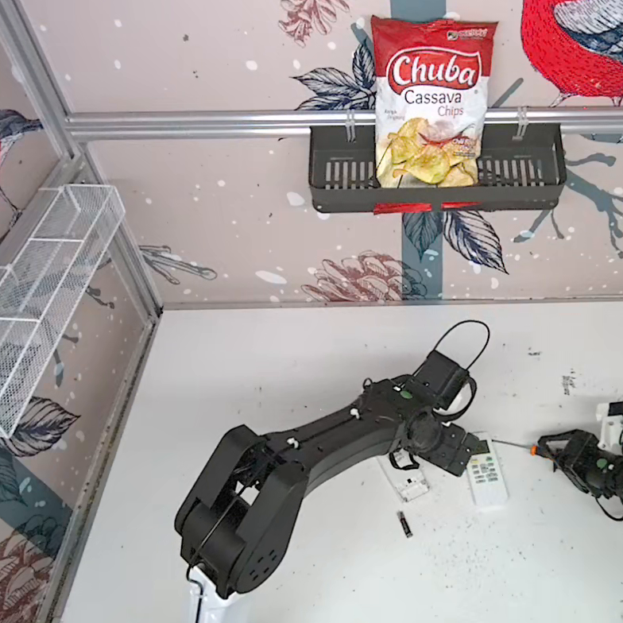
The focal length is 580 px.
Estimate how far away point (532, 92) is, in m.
0.948
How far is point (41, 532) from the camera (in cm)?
90.4
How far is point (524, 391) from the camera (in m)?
1.094
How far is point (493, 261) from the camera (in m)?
1.215
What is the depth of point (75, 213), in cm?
94.3
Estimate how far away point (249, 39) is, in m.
0.876
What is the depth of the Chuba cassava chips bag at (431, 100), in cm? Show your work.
Actual size ≈ 16.3 cm
Edges: (377, 100), (485, 100)
Apparent size = 485 - 377 = 108 px
Depth = focal length · actual size / apparent size = 580 · 16.3 / 108 = 87.5 cm
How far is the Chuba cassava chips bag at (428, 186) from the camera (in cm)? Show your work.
Actual size ≈ 16.1 cm
Edges: (377, 186), (478, 185)
Apparent size = √((478 - 377)² + (186 - 185)²) = 101 px
Depth = focal length · actual size / apparent size = 580 · 16.1 / 101 = 92.5 cm
